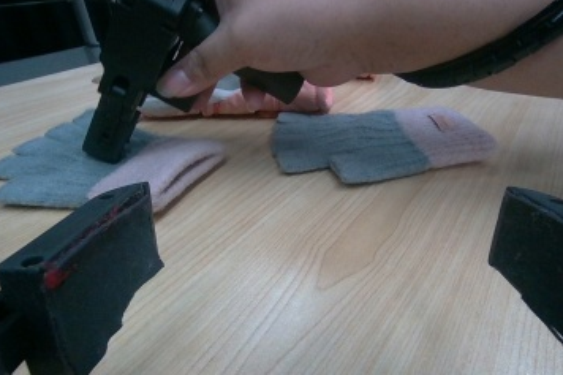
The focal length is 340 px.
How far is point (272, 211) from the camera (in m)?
0.208
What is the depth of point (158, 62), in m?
0.185
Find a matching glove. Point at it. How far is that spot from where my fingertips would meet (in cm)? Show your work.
Where the fingertips would meet: at (320, 208), depth ≈ 11.4 cm
Matching glove: at (378, 146), depth ≈ 25.6 cm
Forward = object depth − fingertip depth = 25.6 − 11.4 = 14.2 cm
Right of the fingertips ≈ 5.6 cm
Down from the fingertips ≈ -3.7 cm
Straight-line distance = √(forward² + right² + down²) = √(14.2² + 5.6² + (-3.7)²) = 15.7 cm
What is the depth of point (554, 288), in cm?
7.1
